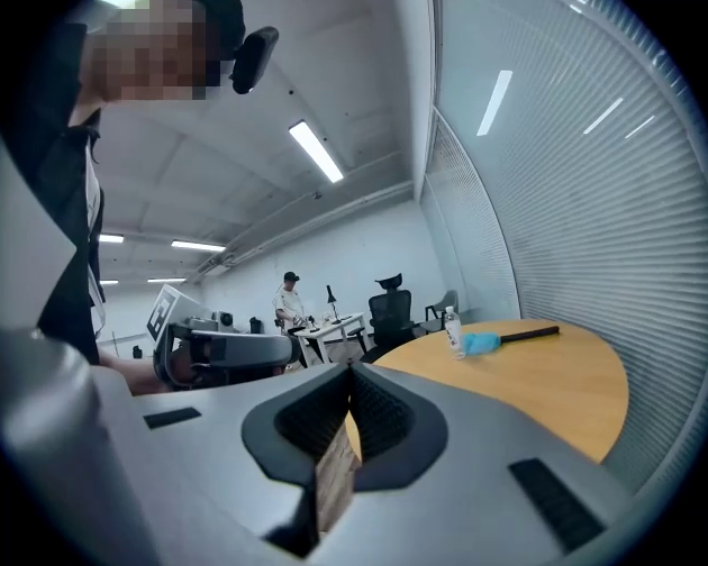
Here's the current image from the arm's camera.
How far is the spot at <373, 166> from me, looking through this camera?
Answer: about 292.3cm
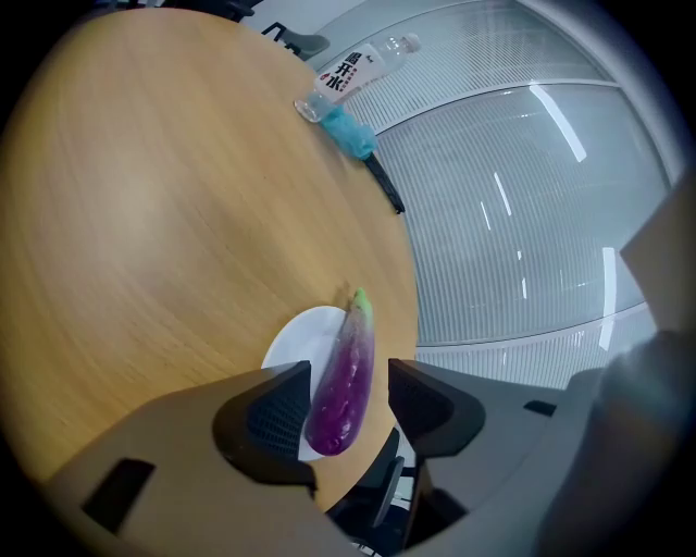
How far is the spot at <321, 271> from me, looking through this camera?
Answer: about 19.2cm
